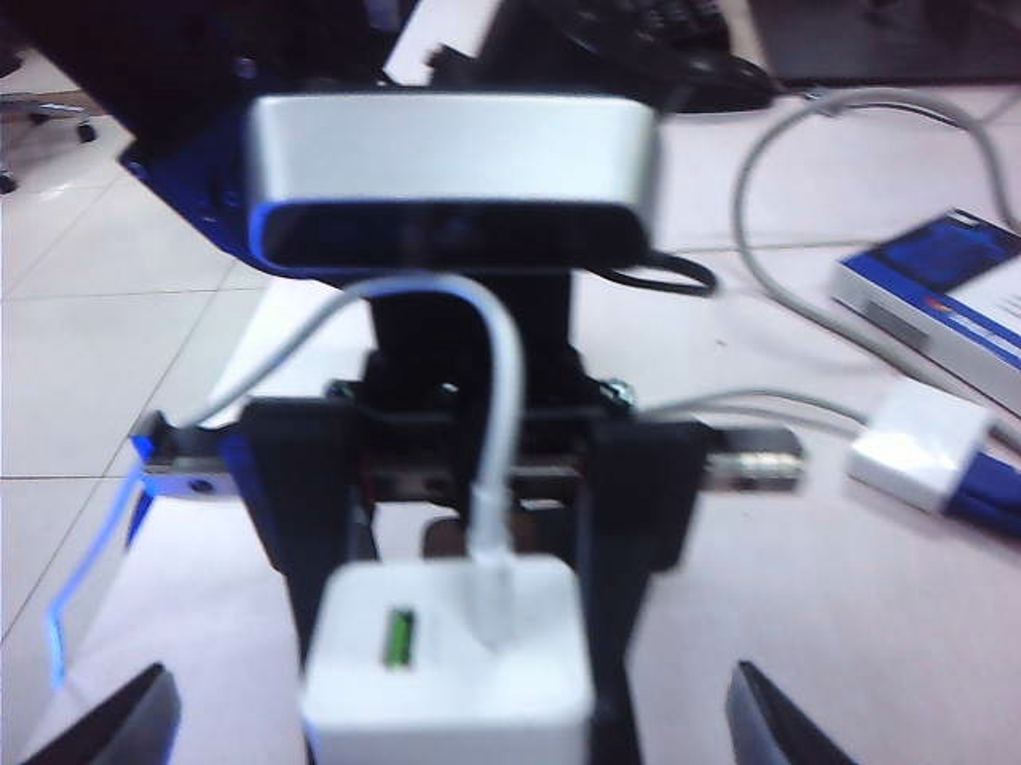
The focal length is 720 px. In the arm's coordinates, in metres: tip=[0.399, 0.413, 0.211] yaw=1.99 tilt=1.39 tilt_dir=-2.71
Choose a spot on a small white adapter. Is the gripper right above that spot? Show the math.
Small white adapter: pixel (919, 445)
Going straight down, the gripper lands at: (465, 719)
Error right in the image: about 0.170 m
Error up in the image: about 0.172 m
Image right, in the arm's axes = (cos(yaw), sin(yaw)) = (cos(1.99), sin(1.99)) = (-0.407, 0.913)
Image up, in the arm's axes = (-sin(yaw), cos(yaw)) = (-0.913, -0.407)
Move = error right * image right + error up * image up = 0.170 * (-0.407, 0.913) + 0.172 * (-0.913, -0.407) = (-0.226, 0.085) m
Goal = tip + move = (0.399, 0.413) + (-0.226, 0.085) = (0.173, 0.498) m
Length of the move = sqrt((-0.226)^2 + 0.085^2) = 0.241 m
Lined up (within 0.02 m)? 0.241 >= 0.02, so no
